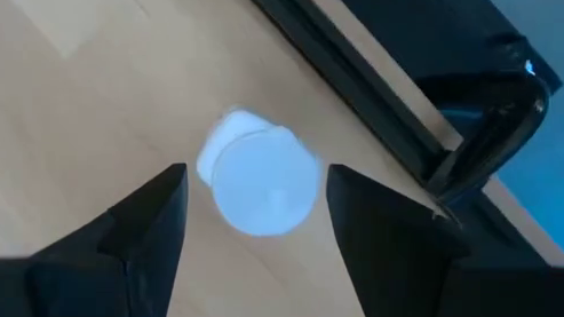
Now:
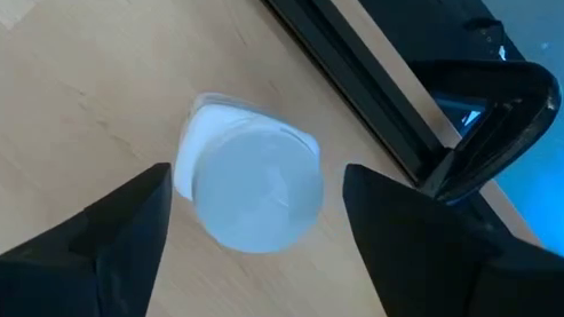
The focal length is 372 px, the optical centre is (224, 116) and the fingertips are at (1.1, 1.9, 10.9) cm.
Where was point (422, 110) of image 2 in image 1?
[424, 118]
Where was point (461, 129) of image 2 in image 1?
[463, 134]
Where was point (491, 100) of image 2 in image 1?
[487, 106]
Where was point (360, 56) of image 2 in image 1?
[363, 71]
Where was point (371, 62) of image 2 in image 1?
[373, 76]
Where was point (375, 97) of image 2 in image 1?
[379, 107]
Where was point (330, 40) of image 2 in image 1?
[335, 58]
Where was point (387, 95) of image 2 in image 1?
[390, 105]
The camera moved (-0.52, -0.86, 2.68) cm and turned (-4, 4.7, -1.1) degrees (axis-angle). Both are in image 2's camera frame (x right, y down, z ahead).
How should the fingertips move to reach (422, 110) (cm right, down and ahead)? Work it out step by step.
Match in image 1: (424, 118)
Lens distortion: small
Without the rotation = (424, 118) rotated by (4, -4.7, 1.1) degrees = (387, 96)
Shift in x = 387 − 422 = -35 px
Pixels from centre = 387 − 224 = 163 px
Depth = (focal length × move right − pixels from centre × move ahead) ÷ shift = (372 × (-0.52) − 163 × 2.68) ÷ (-35) = (-193.44 − 436.84) ÷ (-35) = -630.28 ÷ (-35) = 18.0 cm
Right of the camera = (x − centre x) × depth ÷ focal length = (422 − 224) × 18.0 ÷ 372 = 9.6 cm
Down from the camera = (y − centre y) × depth ÷ focal length = (110 − 116) × 18.0 ÷ 372 = -0.3 cm
Offset = (right, down, depth) − fingertips = (9.6, -0.3, 18.0) − (1.1, 1.9, 10.9) = (8.5, -2.2, 7.1) cm
Between the fingers? no
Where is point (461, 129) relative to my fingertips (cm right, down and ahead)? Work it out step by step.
Match in image 1: (463, 134)
Lens distortion: small
Without the rotation = (463, 134) rotated by (4, -4.7, 1.1) degrees = (422, 112)
Shift in x = 422 − 461 = -39 px
Pixels from centre = 422 − 224 = 198 px
Depth = (focal length × move right − pixels from centre × move ahead) ÷ shift = (372 × (-0.52) − 198 × 2.68) ÷ (-39) = (-193.44 − 530.64) ÷ (-39) = -724.08 ÷ (-39) = 18.6 cm
Right of the camera ≈ 12.0 cm
Down from the camera ≈ 0.7 cm
Offset = (right, down, depth) − fingertips = (12.0, 0.7, 18.6) − (1.1, 1.9, 10.9) = (10.9, -1.2, 7.7) cm
Between the fingers? no
